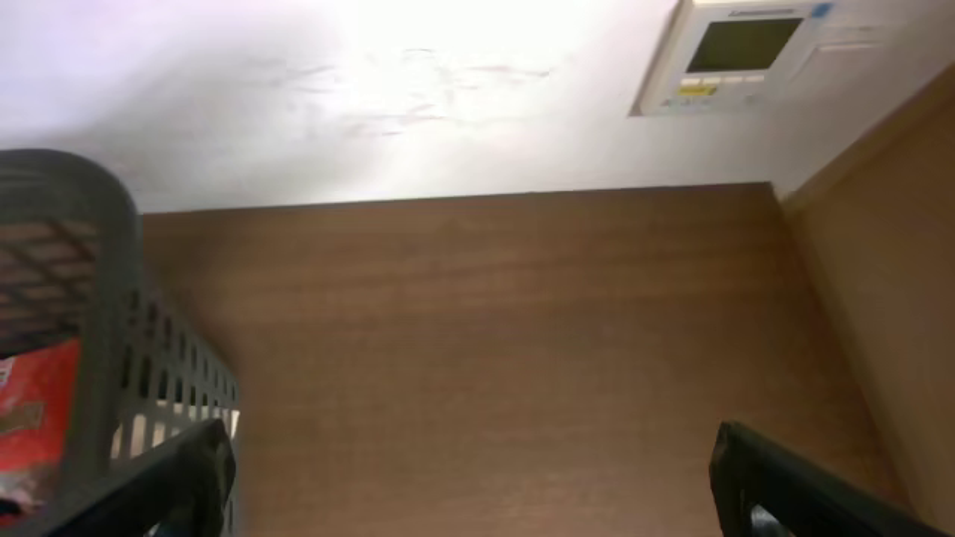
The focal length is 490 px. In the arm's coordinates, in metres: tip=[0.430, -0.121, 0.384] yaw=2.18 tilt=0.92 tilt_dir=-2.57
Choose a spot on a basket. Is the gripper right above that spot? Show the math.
Basket: at (97, 297)
Where the gripper would land: (452, 508)
Error right in the image: about -0.174 m
Error up in the image: about 0.080 m
Image right, in the arm's axes = (cos(yaw), sin(yaw)) = (cos(2.18), sin(2.18)) = (-0.572, 0.820)
Image up, in the arm's axes = (-sin(yaw), cos(yaw)) = (-0.820, -0.572)
Move = error right * image right + error up * image up = -0.174 * (-0.572, 0.820) + 0.080 * (-0.820, -0.572) = (0.034, -0.188) m
Target = tip + move = (0.430, -0.121) + (0.034, -0.188) = (0.464, -0.309) m
Length of the move = sqrt(0.034^2 + (-0.188)^2) = 0.191 m
Lined up (within 0.02 m)? 0.191 >= 0.02, so no
